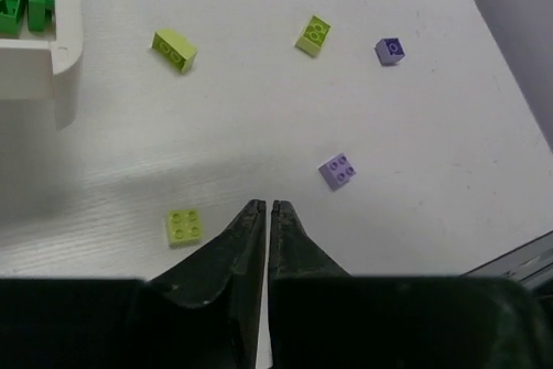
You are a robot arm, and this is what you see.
**From the camera's view, would pushing the lavender lego at [335, 170] on its right side make it slide toward the pale yellow-green plastic brick at [174, 46]?
a: no
b: yes**
b

**If the pale yellow-green plastic brick at [174, 46] gets towed away from the middle of the image, which side goes last, left or right?
a: right
b: left**
a

**If y grows downward from the top of the photo, does the pale yellow-green plastic brick at [174, 46] have a bigger y than the lavender lego at [335, 170]?
a: no
b: yes**
a

